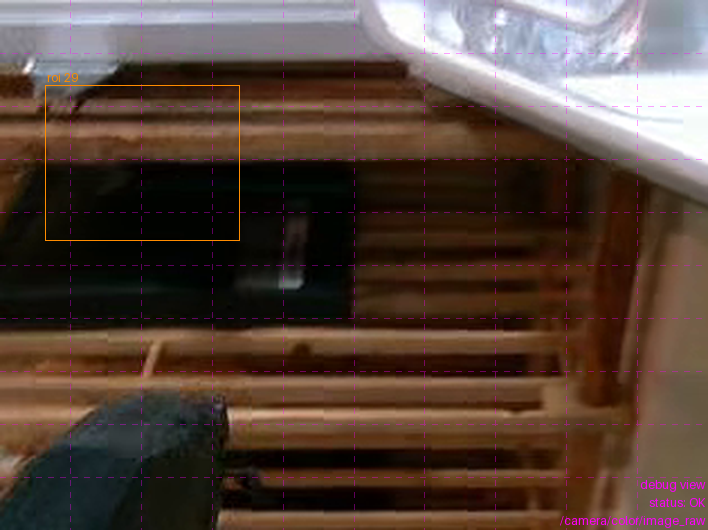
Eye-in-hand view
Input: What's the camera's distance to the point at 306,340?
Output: 579 millimetres
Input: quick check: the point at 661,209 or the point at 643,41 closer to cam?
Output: The point at 643,41
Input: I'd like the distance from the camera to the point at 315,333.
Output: 581 millimetres
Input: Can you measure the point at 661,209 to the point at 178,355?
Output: 314 millimetres
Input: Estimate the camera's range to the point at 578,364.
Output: 563 millimetres
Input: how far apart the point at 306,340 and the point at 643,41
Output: 336 millimetres
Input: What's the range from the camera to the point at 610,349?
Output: 514 millimetres
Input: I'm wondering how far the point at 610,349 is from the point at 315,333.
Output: 184 millimetres
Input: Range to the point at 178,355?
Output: 594 millimetres
